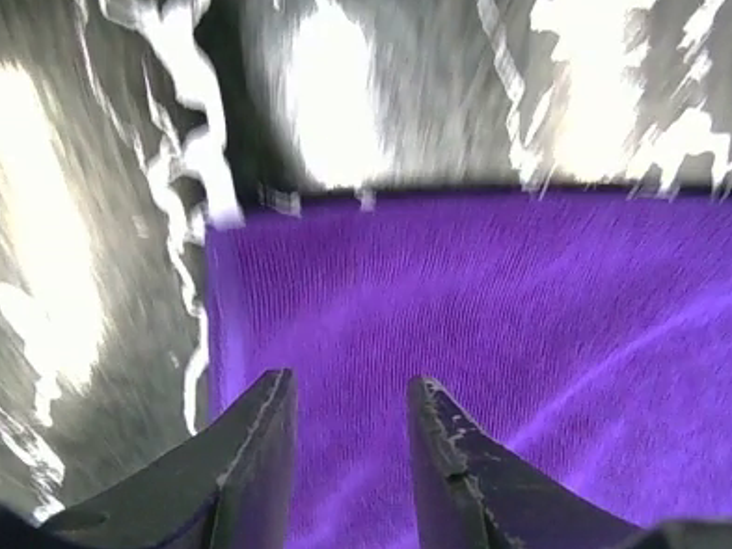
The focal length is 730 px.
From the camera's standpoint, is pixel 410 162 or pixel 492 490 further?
pixel 410 162

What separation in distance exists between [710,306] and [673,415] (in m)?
0.042

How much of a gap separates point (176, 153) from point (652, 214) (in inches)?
5.26

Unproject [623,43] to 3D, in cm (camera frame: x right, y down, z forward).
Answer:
(6.6, -5.9, 18.8)

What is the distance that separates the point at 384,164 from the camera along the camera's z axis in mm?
186

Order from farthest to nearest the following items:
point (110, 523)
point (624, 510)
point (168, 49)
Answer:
point (624, 510) → point (168, 49) → point (110, 523)

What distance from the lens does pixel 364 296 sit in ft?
0.652

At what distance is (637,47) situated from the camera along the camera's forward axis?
18.9cm

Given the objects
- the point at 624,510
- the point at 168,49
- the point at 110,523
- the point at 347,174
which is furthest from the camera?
the point at 624,510

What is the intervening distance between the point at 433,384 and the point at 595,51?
10.5 centimetres

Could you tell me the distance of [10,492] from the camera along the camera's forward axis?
20.1 centimetres

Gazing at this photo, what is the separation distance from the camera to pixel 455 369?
0.708 feet

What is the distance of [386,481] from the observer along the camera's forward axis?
229mm

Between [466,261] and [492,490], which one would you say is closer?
[492,490]

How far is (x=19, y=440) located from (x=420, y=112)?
0.139 meters

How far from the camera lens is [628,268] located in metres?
0.214

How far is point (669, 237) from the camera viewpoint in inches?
8.42

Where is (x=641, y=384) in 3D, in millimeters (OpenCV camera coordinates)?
(90, 36, 236)

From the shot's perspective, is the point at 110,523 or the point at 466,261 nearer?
the point at 110,523

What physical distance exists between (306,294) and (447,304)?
4.1 cm

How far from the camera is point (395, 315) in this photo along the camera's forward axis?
204 millimetres

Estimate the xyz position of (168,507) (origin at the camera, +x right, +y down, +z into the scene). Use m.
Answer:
(-0.021, 0.025, 0.077)

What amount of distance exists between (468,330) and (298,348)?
0.163ft
